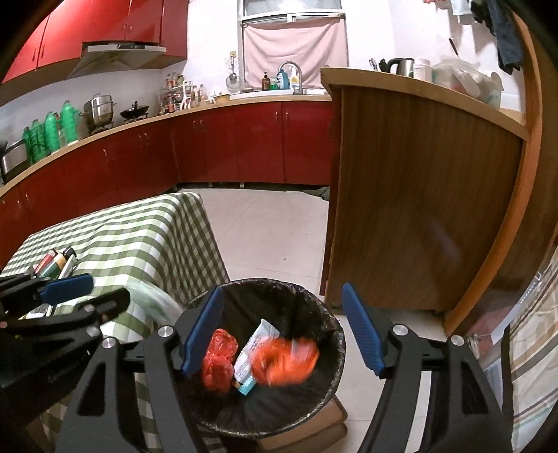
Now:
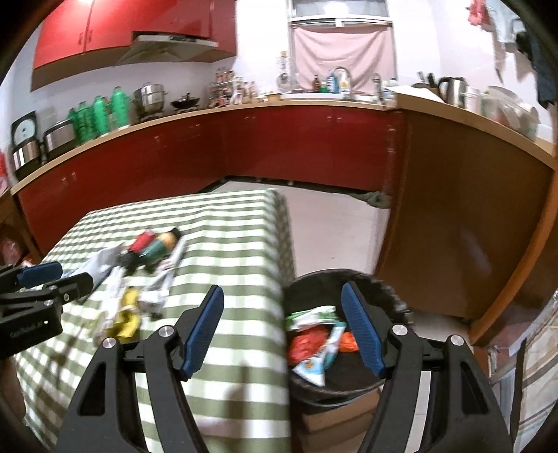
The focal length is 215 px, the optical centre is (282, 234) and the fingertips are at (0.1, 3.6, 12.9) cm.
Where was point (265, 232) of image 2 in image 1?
[145, 244]
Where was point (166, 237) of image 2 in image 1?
[60, 257]
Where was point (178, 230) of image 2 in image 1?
[73, 249]
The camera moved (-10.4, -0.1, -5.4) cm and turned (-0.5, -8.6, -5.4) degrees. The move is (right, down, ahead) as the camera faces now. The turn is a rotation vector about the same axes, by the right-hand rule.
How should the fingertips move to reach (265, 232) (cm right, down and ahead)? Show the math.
In image 1: (145, 244)
Lens distortion: too large to triangulate
Depth ≈ 29.2 cm
Right of the camera = (x - centre x) · depth / focal length = (265 - 282) · 29.2 / 215 = -2.3 cm
Down from the camera = (y - centre y) · depth / focal length = (232 - 234) · 29.2 / 215 = -0.3 cm
Offset = (right, down, depth) - fingertips = (-2.3, -0.3, 29.2) - (0.1, 3.6, 12.9) = (-2.4, -3.9, 16.3) cm
Is that point where the fingertips would close? no
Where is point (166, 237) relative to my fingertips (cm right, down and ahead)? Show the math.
In image 1: (60, 257)
Lens distortion: too large to triangulate
Depth ≈ 24.5 cm
Right of the camera ≈ -14.7 cm
Down from the camera ≈ 0.3 cm
Offset = (right, down, depth) - fingertips = (-14.7, 0.3, 24.5) - (0.1, 3.6, 12.9) = (-14.8, -3.3, 11.6) cm
Is that point where the fingertips would close? no
